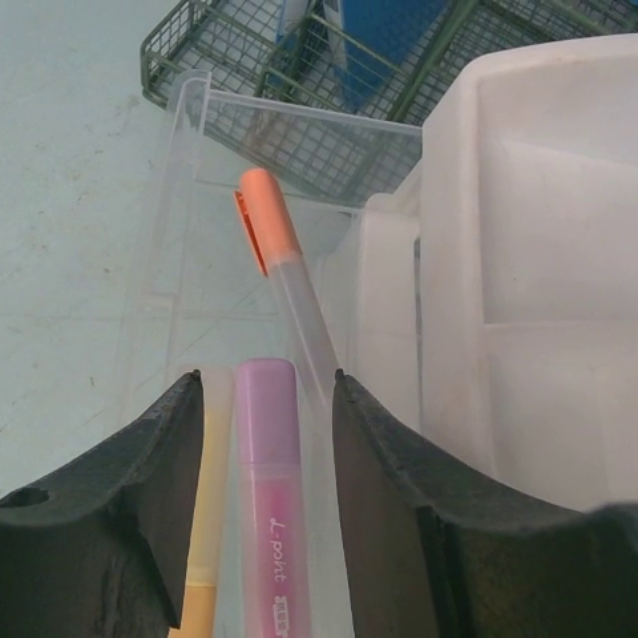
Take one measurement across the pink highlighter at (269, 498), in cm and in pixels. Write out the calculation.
Physical size ≈ 2.2 cm
Endpoints: (242, 500), (302, 497)
Apparent size = √((302 - 242)² + (500 - 497)²) = 60 px
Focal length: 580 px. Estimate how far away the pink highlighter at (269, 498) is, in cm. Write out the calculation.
Depth = focal length · physical size / apparent size = 580 · 2.2 / 60 = 21.3 cm
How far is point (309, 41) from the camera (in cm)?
41.1
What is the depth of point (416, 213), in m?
0.28
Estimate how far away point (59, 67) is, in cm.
42.8
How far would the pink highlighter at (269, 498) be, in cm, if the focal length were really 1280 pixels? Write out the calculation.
Depth = focal length · physical size / apparent size = 1280 · 2.2 / 60 = 46.9 cm
